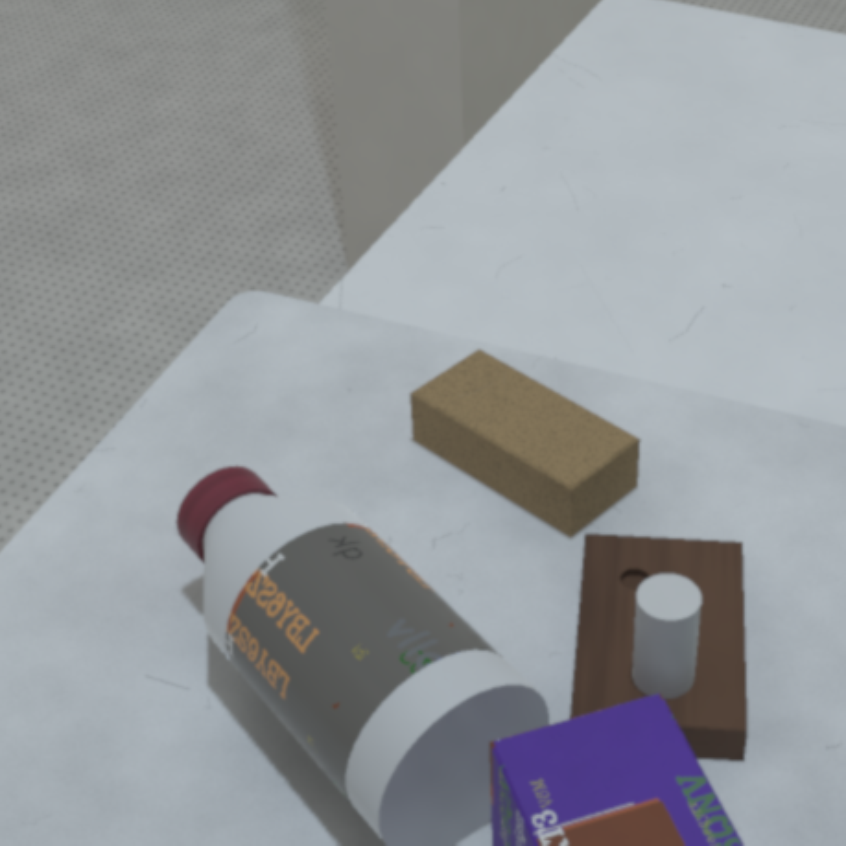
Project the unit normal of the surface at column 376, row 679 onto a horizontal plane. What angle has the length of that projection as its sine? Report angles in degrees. 25
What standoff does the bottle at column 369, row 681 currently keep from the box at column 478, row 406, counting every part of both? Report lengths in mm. 63
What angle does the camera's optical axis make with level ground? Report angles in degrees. 40
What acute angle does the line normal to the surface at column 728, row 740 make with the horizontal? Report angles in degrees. 1
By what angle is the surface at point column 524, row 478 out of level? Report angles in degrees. 90
